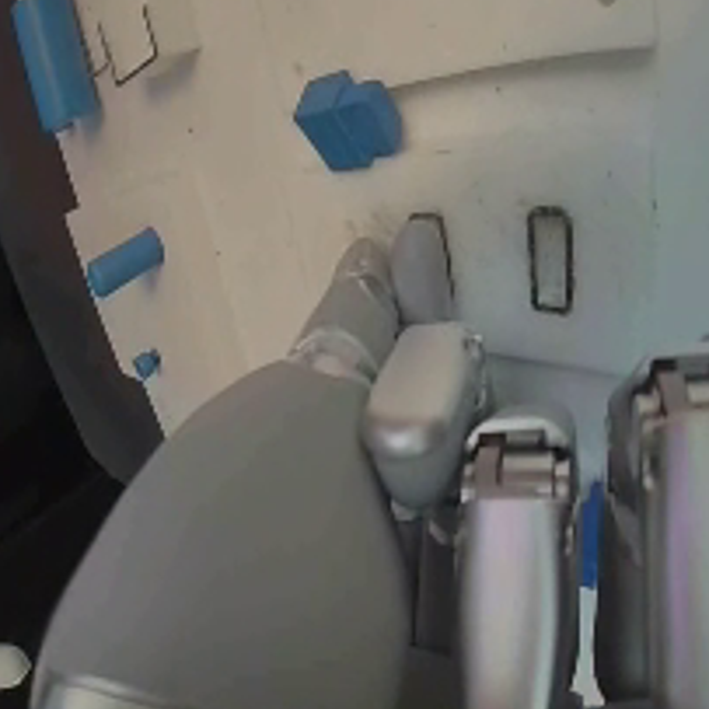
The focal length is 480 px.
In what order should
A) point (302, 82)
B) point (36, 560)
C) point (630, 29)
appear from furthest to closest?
point (36, 560) > point (302, 82) > point (630, 29)

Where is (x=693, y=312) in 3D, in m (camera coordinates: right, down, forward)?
(0.086, -0.009, 0.103)

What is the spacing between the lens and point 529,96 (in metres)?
0.106

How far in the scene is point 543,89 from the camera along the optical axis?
0.339 ft

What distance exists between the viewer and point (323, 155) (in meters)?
0.137

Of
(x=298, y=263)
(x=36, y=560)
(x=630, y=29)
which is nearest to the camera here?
(x=630, y=29)

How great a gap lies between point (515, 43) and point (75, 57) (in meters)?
0.219

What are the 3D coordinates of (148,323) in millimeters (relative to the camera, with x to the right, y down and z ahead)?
(-126, -16, 275)

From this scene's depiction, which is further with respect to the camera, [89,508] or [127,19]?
[89,508]

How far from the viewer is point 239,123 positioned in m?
0.170

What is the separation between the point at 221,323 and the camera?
0.230 meters

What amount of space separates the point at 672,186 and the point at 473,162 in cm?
5.1

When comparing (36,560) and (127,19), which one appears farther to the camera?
(36,560)

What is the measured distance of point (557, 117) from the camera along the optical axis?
0.103 metres

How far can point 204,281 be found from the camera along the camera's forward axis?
0.733 ft

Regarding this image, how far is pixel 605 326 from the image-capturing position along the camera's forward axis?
0.114m

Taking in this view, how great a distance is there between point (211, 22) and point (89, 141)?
0.461ft

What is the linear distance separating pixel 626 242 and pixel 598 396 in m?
0.039

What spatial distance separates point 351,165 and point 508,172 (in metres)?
0.046

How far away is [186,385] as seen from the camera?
0.921 ft

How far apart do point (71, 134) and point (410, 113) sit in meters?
0.245

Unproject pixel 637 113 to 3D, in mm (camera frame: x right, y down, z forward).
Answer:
(65, -44, 93)

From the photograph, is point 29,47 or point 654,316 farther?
point 29,47
